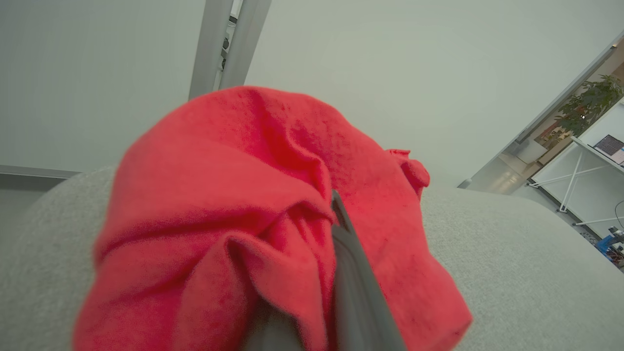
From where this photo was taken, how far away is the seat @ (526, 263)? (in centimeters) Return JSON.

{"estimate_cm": 24.2}

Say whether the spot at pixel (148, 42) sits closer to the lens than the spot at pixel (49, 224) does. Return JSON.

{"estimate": false}

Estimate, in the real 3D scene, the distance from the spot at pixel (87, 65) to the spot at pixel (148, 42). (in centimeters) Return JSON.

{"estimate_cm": 9.2}

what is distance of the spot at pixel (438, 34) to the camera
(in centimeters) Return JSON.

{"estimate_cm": 46.2}

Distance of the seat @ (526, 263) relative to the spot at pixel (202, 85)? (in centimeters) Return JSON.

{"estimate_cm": 50.5}

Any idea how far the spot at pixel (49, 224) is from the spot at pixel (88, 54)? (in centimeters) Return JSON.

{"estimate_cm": 32.0}

